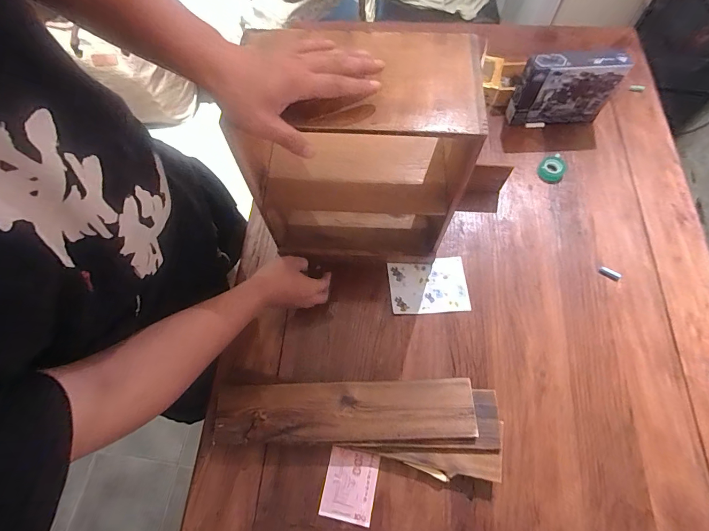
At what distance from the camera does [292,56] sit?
38.3 cm

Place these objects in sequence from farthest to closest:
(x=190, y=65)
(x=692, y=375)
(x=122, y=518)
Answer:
1. (x=122, y=518)
2. (x=692, y=375)
3. (x=190, y=65)

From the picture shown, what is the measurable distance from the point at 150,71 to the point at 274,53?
1.67 metres

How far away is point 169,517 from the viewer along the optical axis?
121.7 cm

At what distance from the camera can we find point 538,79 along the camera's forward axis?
72.3 centimetres

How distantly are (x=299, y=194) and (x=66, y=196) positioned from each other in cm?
32.8

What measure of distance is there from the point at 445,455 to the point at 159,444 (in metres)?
1.18

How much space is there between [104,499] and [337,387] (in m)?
1.24

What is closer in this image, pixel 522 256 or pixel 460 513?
pixel 460 513

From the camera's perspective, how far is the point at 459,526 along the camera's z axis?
0.54 meters

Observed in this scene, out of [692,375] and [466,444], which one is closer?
[466,444]

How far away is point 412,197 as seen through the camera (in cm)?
56.6

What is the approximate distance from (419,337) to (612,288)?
36.6cm

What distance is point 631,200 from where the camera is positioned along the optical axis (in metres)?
0.74

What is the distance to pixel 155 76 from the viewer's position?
1676 mm

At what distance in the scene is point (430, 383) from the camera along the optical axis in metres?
0.57

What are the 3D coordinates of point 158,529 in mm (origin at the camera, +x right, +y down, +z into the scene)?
(-643, 867, 1201)

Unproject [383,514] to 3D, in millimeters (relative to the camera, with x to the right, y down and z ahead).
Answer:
(43, 371, 546)

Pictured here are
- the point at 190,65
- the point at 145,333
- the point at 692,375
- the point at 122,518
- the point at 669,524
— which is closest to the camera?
the point at 190,65

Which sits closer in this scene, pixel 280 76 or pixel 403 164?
pixel 280 76

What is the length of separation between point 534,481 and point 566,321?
0.870 feet

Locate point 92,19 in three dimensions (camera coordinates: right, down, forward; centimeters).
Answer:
(-24.6, -23.1, 34.4)

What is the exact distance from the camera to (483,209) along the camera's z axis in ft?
2.48
